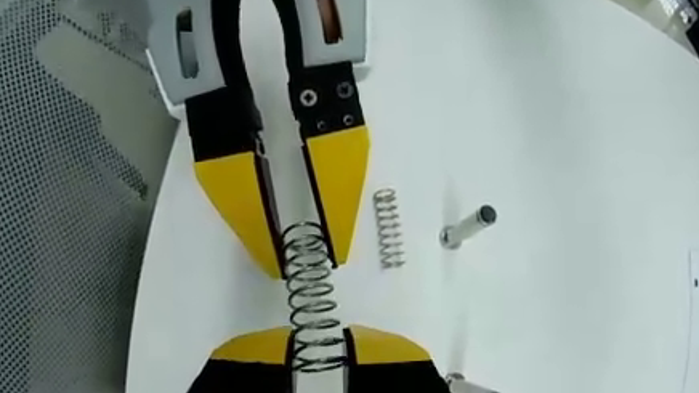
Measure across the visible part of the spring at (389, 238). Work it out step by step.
True span: about 5.3 cm
Edges: (384, 190), (393, 266)
Span in the image = sqrt((393 - 384)^2 + (266 - 190)^2) = 77 px
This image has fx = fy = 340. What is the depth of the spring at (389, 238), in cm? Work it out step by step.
Depth = focal length * true span / span in the image = 340 * 5.3 / 77 = 23.4 cm
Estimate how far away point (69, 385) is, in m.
0.175
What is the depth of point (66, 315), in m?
0.194
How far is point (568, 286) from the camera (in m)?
0.201
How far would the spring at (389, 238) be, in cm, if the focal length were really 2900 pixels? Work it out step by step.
Depth = focal length * true span / span in the image = 2900 * 5.3 / 77 = 199.6 cm
